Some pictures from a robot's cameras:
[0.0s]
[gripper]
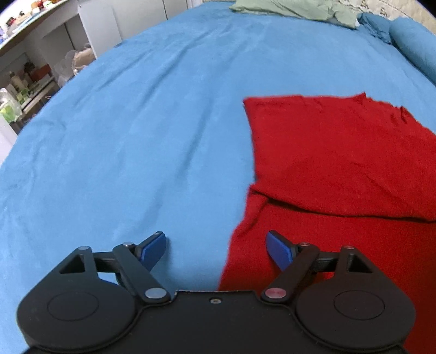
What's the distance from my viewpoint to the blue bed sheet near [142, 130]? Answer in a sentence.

The camera depth at the blue bed sheet near [142, 130] is 0.232 metres.

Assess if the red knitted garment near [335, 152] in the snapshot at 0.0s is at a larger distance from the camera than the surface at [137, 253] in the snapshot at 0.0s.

Yes.

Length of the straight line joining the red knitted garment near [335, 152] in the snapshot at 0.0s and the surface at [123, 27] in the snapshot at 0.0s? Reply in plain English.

Straight-line distance, the red knitted garment near [335, 152] in the snapshot at 0.0s to the surface at [123, 27] in the snapshot at 0.0s: 0.993 metres.

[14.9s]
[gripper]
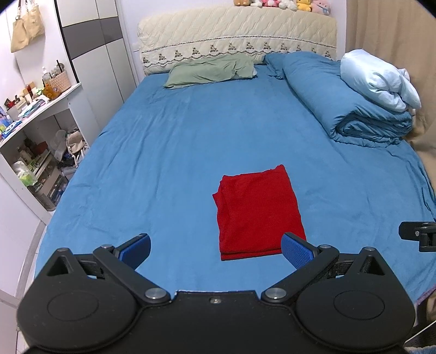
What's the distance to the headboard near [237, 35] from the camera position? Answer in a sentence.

From where the picture was taken, the headboard near [237, 35] is about 1.342 metres away.

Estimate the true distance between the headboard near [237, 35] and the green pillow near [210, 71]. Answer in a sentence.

The actual distance between the headboard near [237, 35] and the green pillow near [210, 71] is close to 0.512 metres.

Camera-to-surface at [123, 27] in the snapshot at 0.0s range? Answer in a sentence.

Seen from the camera, the surface at [123, 27] in the snapshot at 0.0s lies at a depth of 0.634 metres.

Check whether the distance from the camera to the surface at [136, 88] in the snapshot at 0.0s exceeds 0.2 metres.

Yes.

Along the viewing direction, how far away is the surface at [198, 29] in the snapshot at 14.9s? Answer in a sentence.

Judging by eye, the surface at [198, 29] in the snapshot at 14.9s is 1.314 metres from the camera.

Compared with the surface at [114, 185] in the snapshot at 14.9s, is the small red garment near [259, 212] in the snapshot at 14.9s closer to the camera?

Yes.

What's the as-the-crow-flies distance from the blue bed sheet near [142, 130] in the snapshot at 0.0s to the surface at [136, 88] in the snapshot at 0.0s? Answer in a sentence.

The blue bed sheet near [142, 130] in the snapshot at 0.0s and the surface at [136, 88] in the snapshot at 0.0s are 0.125 metres apart.

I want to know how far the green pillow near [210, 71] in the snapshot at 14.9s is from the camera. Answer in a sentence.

From where the picture was taken, the green pillow near [210, 71] in the snapshot at 14.9s is about 1.260 metres away.

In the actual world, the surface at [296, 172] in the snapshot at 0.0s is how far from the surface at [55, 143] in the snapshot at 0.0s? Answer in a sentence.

From the surface at [296, 172] in the snapshot at 0.0s to the surface at [55, 143] in the snapshot at 0.0s it is 0.334 metres.

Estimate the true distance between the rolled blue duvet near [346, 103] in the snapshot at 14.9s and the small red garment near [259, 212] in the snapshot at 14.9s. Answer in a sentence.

Measured in 3D, the distance from the rolled blue duvet near [346, 103] in the snapshot at 14.9s to the small red garment near [259, 212] in the snapshot at 14.9s is 0.564 metres.

